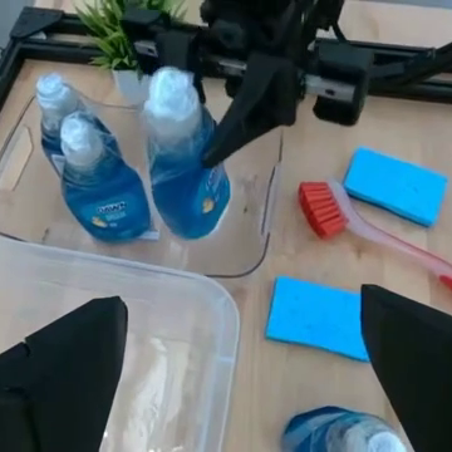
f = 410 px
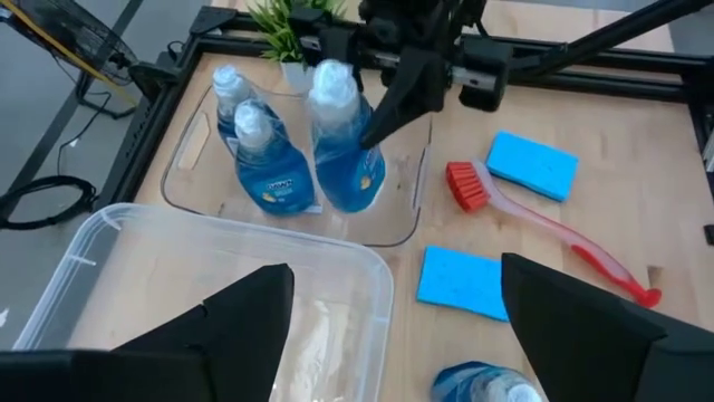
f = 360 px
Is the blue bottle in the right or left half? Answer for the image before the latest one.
right
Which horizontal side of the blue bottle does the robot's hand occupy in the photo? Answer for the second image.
left
